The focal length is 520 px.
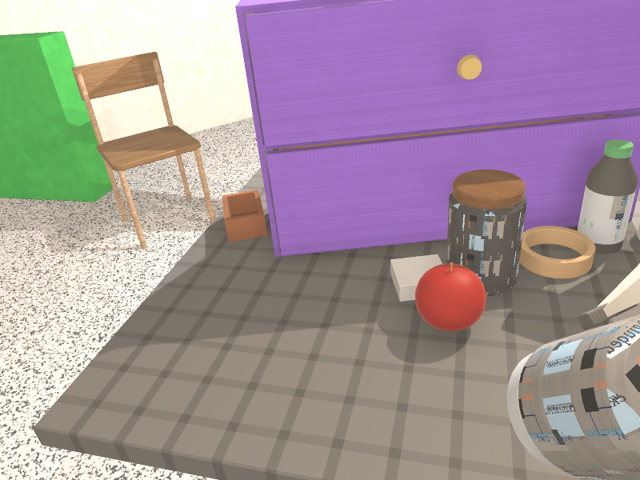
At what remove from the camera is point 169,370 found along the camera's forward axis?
0.572 m

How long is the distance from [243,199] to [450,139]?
14.36 inches

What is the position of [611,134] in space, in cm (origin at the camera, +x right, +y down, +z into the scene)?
(37.8, -13.7, 67.0)

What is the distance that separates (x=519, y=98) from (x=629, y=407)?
489 millimetres

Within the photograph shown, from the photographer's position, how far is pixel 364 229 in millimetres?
725

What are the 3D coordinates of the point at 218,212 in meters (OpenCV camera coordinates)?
(-0.571, -0.156, 2.919)

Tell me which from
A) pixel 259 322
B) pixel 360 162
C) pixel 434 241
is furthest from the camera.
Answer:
pixel 434 241

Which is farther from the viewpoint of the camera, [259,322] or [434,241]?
[434,241]

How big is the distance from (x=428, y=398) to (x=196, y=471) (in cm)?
23.1

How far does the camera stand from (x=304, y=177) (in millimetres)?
680

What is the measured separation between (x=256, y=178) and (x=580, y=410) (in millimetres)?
821

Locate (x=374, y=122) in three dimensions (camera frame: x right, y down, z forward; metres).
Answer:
(0.069, -0.147, 0.647)

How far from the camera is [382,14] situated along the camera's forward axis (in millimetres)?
583

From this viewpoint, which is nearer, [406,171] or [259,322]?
[259,322]

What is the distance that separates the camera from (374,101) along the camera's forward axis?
63.3 centimetres

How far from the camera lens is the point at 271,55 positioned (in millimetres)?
600

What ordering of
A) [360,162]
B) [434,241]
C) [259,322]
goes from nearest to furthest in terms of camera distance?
[259,322] → [360,162] → [434,241]

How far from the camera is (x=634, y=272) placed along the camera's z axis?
0.334 meters

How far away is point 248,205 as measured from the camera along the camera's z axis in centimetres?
87.4

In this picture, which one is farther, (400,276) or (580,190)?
(580,190)

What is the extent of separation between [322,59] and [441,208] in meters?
0.258

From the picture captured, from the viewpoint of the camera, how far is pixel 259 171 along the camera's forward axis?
1.037m

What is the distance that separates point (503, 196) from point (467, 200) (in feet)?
0.125
